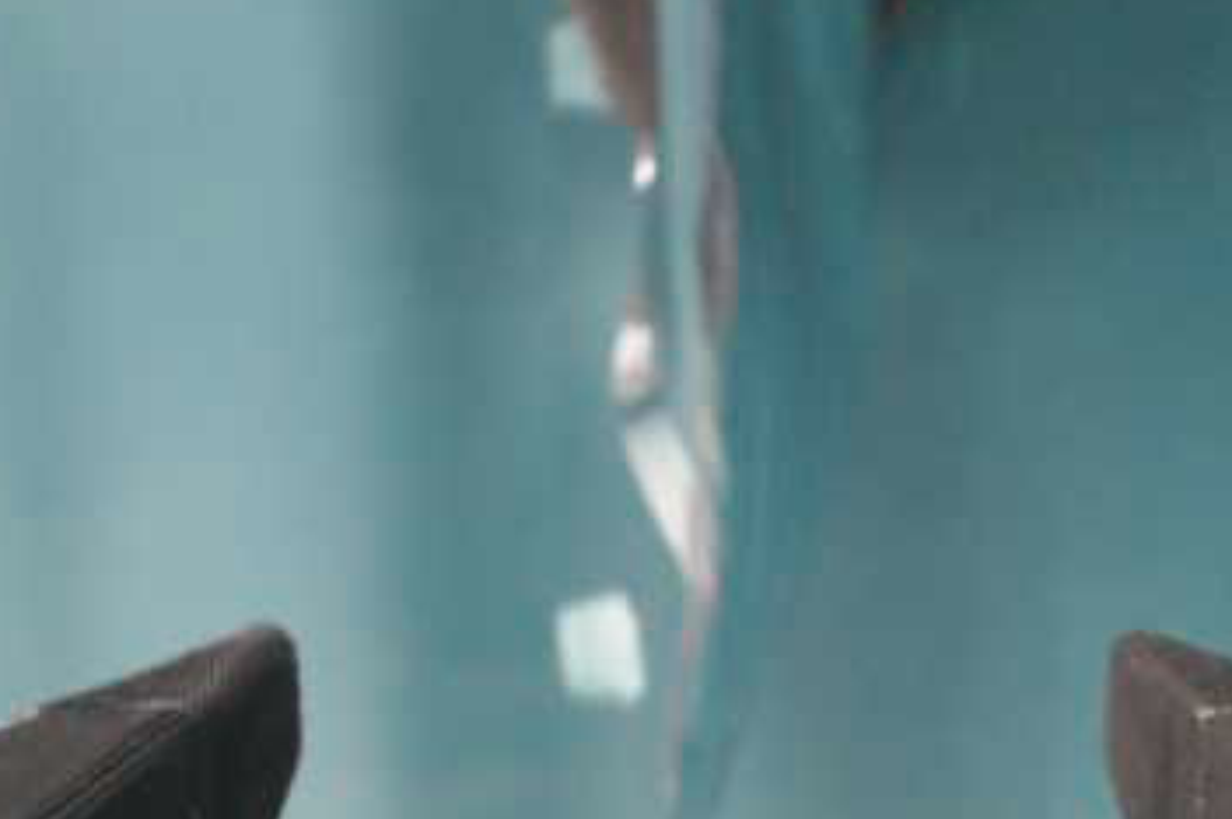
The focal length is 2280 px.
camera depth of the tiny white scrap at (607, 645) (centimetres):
36
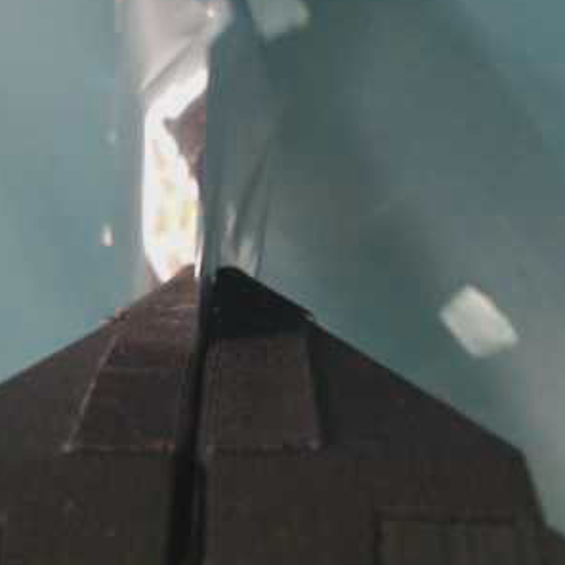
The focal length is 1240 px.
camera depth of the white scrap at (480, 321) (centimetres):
29
